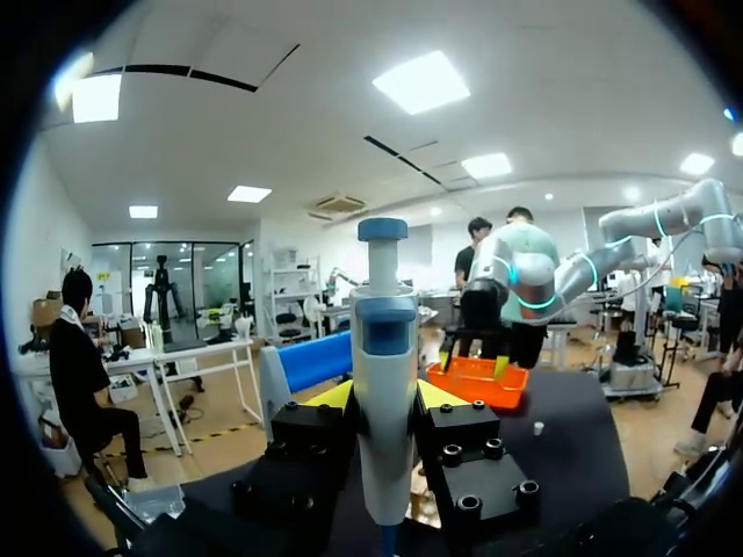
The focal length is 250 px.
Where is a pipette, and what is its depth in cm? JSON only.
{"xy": [383, 370], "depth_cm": 8.7}
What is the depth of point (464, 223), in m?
5.459
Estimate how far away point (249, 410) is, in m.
1.783
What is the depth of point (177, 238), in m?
3.920
